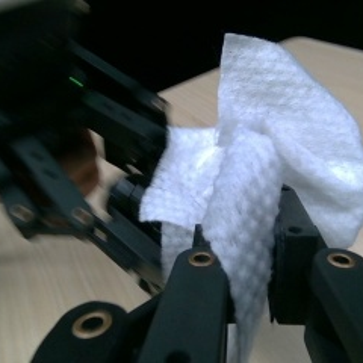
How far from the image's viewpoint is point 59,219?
0.145 metres

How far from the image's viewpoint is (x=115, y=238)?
13.8cm

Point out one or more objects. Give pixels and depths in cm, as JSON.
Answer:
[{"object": "crumpled white wipe", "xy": [277, 159], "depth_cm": 8.6}]

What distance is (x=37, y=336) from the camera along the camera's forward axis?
256 mm

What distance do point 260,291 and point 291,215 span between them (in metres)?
0.020

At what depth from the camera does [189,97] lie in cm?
51.2

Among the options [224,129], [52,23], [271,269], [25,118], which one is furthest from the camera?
[25,118]

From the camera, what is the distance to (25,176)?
0.153 m

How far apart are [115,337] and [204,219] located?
0.039 m

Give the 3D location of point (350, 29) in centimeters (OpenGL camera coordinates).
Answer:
(67.6, 61.1, -124.4)

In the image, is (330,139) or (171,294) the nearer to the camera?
(171,294)

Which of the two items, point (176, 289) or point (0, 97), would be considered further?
point (0, 97)

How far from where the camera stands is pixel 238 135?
0.308 ft

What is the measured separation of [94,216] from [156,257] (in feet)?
0.101

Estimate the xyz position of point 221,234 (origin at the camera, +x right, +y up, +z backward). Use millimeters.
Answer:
(10, -13, -78)

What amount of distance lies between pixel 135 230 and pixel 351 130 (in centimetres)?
9.2

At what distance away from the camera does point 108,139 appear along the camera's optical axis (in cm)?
18.8

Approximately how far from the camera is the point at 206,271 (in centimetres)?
6.6
